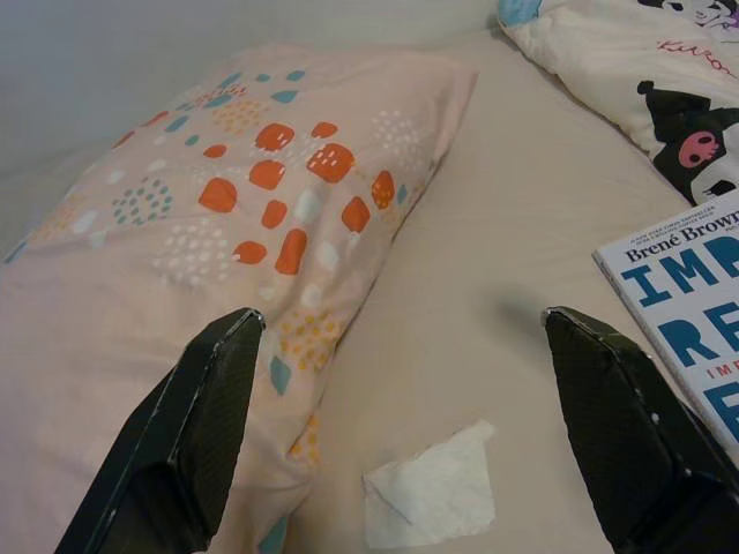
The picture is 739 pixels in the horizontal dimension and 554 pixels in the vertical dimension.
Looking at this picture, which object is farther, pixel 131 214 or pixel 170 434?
pixel 131 214

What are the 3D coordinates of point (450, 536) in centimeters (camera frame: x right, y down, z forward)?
(5.2, 18.0, 33.1)

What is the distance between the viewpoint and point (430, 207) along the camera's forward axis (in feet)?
1.704

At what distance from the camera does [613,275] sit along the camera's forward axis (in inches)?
16.97

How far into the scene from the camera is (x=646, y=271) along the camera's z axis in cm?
41.9

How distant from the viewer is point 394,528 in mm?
337

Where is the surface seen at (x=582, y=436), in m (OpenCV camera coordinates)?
(0.040, 0.031, 0.093)

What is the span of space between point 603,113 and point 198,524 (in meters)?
0.661

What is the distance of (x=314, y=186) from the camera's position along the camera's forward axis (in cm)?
36.8

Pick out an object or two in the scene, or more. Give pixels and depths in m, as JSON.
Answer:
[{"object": "crumpled white tissue", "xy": [432, 492], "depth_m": 0.346}]

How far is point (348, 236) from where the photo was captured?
15.07 inches

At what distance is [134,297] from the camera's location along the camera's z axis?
31.6 cm

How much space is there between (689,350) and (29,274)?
0.511m

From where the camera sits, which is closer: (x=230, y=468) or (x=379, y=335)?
(x=230, y=468)

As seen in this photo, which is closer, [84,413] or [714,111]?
[84,413]

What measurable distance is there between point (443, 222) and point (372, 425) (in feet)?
0.753

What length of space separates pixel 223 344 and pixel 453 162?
1.705 feet

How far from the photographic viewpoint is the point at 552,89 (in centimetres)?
66.6
